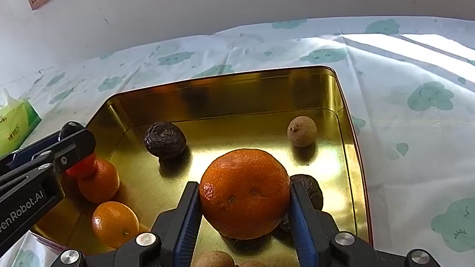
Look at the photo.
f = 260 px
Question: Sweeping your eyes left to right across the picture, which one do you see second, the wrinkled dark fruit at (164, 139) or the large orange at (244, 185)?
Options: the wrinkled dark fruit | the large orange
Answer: the large orange

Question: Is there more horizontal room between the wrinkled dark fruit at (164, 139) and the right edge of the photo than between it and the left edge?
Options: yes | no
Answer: yes

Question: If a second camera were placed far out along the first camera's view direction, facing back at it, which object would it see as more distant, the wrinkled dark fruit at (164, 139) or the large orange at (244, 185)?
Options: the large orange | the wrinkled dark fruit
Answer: the large orange

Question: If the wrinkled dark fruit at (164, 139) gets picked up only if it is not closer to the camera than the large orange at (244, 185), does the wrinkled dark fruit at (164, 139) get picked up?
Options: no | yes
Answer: yes

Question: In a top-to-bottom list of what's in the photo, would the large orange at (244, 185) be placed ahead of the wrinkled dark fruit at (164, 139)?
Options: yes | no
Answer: no

